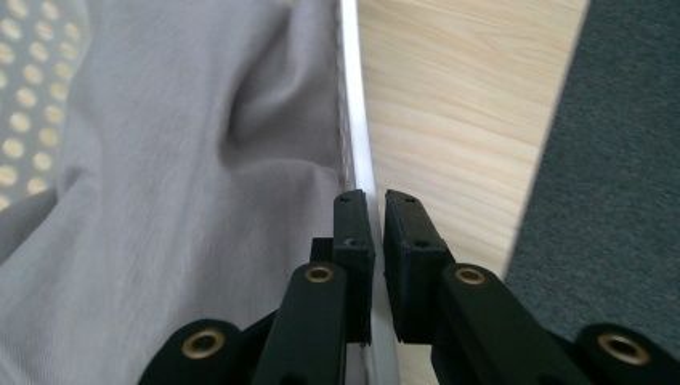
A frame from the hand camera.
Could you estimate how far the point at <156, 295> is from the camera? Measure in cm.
Approx. 16 cm
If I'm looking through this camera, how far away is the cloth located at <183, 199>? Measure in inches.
Approx. 7 in
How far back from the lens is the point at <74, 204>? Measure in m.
Approx. 0.18 m
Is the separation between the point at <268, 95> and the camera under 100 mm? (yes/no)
No
